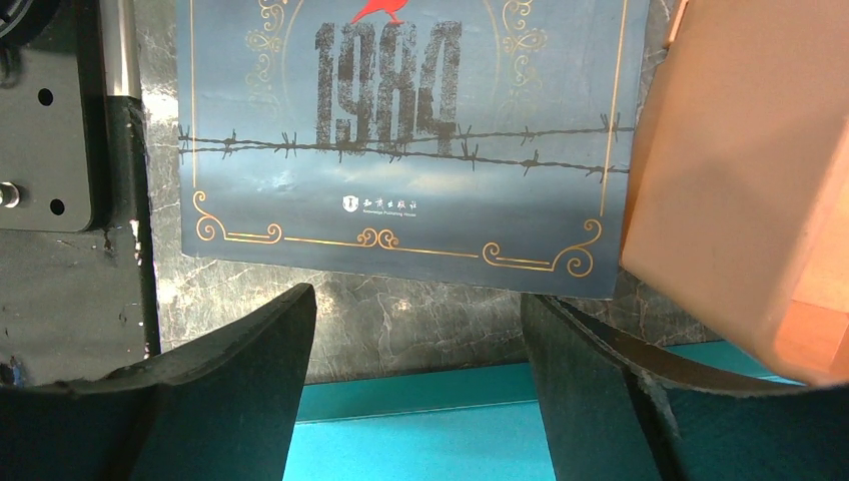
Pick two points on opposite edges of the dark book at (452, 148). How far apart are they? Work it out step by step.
Real size ~ 14.2 cm
Opposite edges: (180, 148), (630, 148)
Size in the image = 630 - 180 = 450 px
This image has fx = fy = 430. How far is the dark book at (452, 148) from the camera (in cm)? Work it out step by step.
Distance = focal length * real size / size in the image = 430 * 14.2 / 450 = 13.6 cm
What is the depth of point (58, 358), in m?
0.182
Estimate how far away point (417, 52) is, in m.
0.126
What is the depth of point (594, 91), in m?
0.116
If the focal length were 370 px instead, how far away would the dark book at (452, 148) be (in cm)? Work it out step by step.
Distance = focal length * real size / size in the image = 370 * 14.2 / 450 = 11.7 cm
